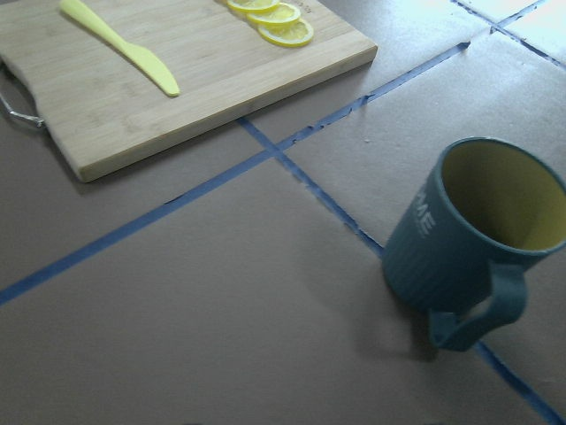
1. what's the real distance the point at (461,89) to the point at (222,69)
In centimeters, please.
26.0 centimeters
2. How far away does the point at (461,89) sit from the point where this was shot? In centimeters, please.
45.0 centimeters
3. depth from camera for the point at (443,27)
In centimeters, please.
52.7 centimeters
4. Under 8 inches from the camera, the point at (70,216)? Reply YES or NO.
NO
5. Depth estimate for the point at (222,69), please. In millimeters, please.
388 millimeters
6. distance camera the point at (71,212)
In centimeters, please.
29.3 centimeters
